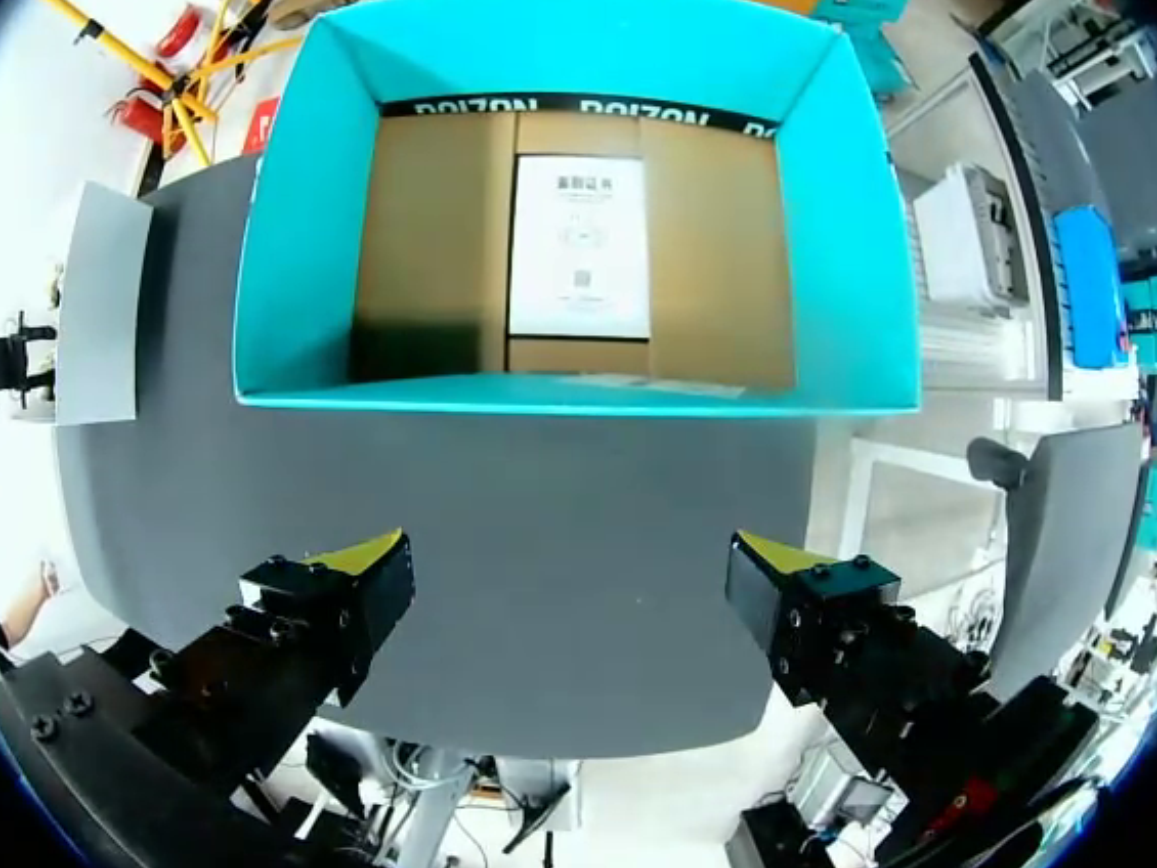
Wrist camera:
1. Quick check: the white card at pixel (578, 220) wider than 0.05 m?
Yes
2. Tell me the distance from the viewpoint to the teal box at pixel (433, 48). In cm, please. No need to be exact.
Around 25 cm.
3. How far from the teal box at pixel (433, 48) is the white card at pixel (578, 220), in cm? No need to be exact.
Looks like 20 cm.
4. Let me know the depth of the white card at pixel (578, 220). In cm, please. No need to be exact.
The depth is 35 cm.
